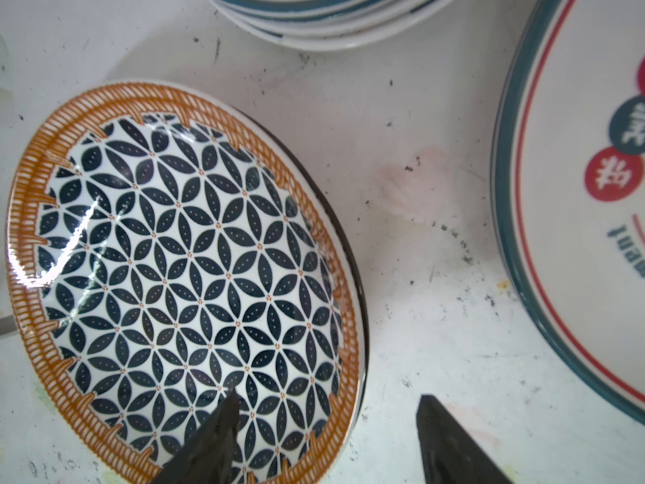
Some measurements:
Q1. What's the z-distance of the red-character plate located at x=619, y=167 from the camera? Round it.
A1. 10 cm

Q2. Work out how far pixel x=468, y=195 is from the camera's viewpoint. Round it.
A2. 12 cm

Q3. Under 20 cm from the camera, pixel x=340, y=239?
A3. Yes

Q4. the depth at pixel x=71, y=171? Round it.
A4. 15 cm

